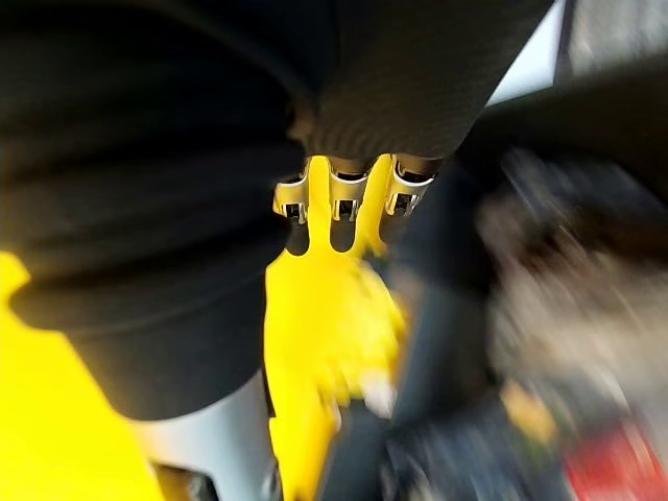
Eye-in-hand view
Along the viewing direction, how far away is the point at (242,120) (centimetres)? 4.9 centimetres
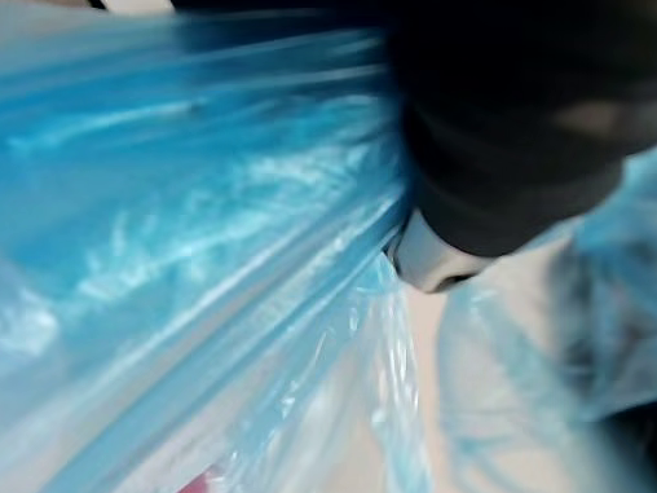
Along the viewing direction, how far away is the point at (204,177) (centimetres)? 9.6 centimetres
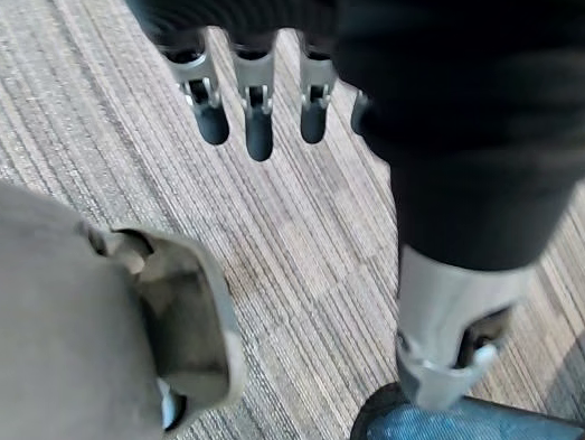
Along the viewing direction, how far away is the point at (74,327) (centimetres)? 9.7 centimetres
